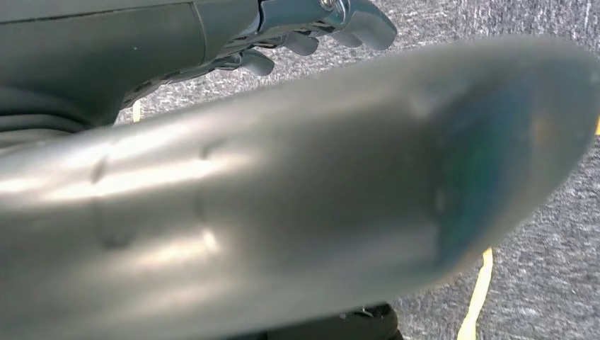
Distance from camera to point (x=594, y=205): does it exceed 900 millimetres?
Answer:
nope
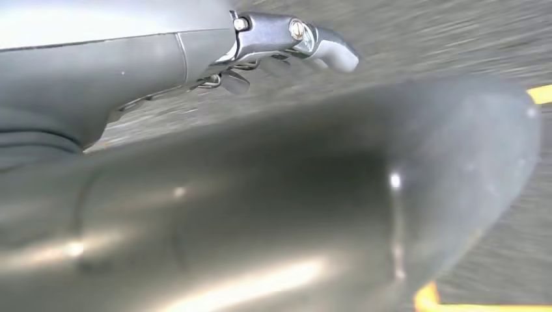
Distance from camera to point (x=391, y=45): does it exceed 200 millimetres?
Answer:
yep
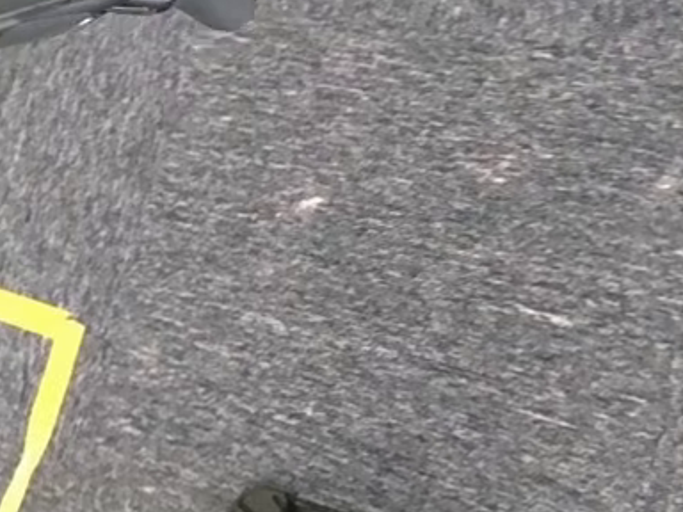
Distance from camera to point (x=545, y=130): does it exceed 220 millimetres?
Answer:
yep
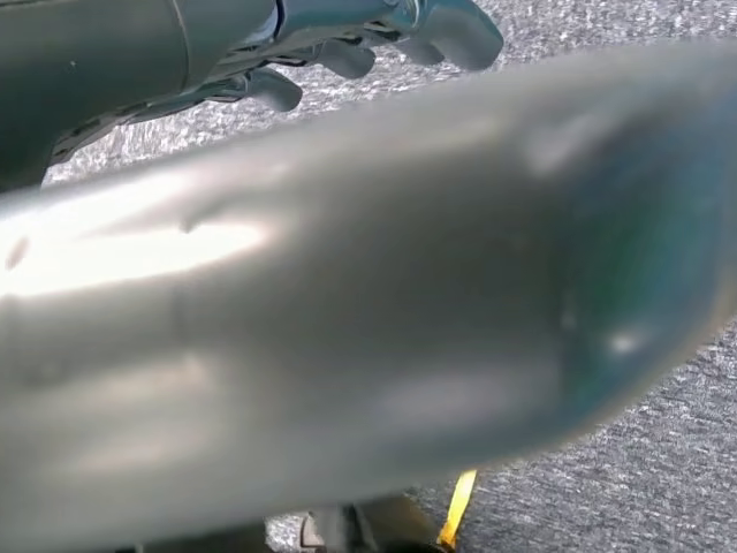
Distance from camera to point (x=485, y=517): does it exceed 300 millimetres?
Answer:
yep
